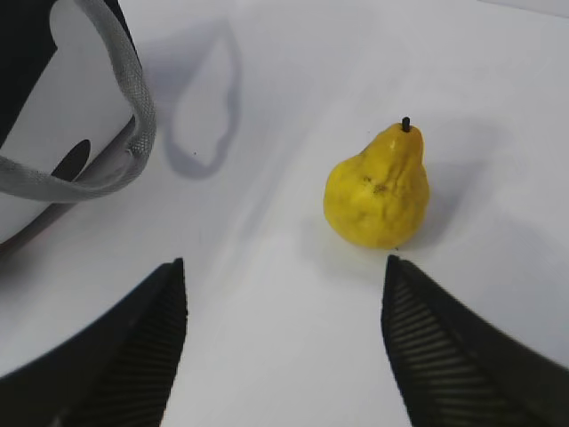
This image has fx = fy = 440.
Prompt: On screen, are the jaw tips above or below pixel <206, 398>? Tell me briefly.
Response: In the picture, the jaw tips are above pixel <206, 398>.

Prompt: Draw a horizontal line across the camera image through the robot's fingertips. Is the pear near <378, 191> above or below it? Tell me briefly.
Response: The pear near <378, 191> appears above the robot's fingertips in the camera image.

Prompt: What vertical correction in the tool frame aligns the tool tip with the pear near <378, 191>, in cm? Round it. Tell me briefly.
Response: Move the gripper 4 centimetres down.

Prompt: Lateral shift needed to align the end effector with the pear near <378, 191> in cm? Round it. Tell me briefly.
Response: I'd say 6 centimetres right.

